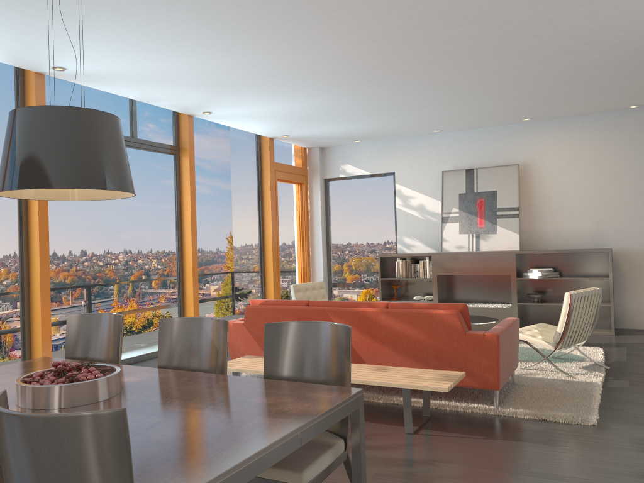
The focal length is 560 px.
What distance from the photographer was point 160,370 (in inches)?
116

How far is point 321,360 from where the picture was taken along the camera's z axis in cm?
272

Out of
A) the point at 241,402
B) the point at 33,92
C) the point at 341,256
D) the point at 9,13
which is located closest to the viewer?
the point at 241,402

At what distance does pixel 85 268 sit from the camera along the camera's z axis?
6.17 meters

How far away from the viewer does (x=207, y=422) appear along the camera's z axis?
6.65 ft

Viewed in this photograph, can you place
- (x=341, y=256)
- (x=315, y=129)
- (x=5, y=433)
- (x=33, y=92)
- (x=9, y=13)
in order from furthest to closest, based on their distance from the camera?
(x=341, y=256) → (x=315, y=129) → (x=33, y=92) → (x=9, y=13) → (x=5, y=433)

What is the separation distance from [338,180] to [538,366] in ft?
18.1

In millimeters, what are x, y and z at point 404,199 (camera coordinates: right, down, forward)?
(1413, -647, 9602)

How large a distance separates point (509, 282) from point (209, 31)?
561cm

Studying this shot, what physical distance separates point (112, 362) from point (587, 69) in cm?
554

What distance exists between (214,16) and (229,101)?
2.54 meters

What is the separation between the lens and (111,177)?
7.71ft

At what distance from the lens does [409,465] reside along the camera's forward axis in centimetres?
336

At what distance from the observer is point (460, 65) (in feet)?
18.8

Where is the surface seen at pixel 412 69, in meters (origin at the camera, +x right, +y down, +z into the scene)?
(0.94, -1.74, 5.82)

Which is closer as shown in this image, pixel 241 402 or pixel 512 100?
pixel 241 402

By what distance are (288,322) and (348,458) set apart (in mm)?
698

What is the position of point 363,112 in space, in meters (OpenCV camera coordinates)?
(0.58, -1.70, 7.68)

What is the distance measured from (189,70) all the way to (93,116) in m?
3.49

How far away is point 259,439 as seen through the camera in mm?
1830

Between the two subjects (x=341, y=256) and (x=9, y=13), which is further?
(x=341, y=256)

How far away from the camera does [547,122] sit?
852 cm

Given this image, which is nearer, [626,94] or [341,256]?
[626,94]
